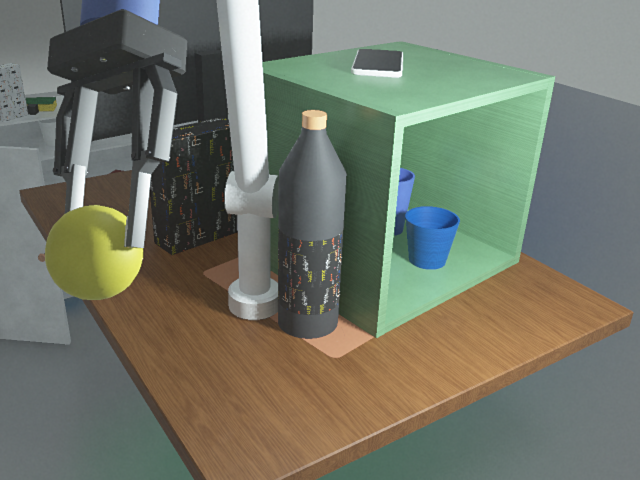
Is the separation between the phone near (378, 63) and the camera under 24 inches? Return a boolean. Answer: False
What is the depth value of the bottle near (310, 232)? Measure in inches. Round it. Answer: About 34 inches from the camera.
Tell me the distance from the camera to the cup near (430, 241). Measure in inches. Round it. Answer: I'd say 42 inches.
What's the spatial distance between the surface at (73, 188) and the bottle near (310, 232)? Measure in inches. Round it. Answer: Around 16 inches.
